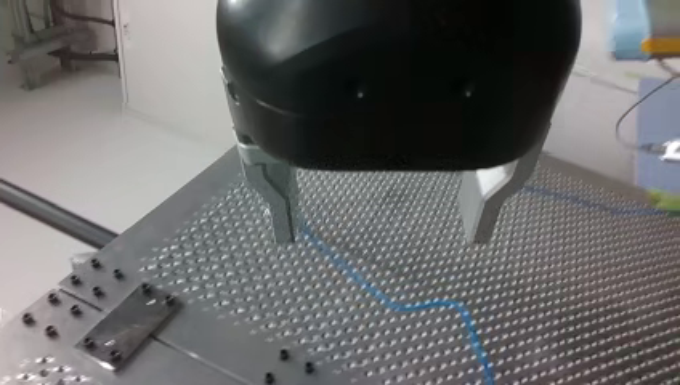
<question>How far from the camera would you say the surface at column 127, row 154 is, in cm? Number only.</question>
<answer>179.1</answer>
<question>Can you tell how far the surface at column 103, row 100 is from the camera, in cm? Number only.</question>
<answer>204.4</answer>
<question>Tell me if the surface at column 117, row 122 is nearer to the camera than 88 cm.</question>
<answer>Nope</answer>
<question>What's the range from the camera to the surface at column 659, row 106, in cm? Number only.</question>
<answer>119.6</answer>
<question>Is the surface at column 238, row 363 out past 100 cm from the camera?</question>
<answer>Nope</answer>
